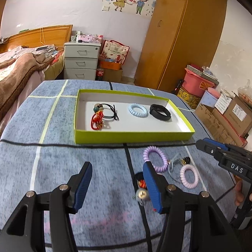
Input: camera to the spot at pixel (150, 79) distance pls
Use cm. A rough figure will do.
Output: 125
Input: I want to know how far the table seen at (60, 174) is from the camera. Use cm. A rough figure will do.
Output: 14
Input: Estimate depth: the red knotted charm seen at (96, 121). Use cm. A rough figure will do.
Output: 23
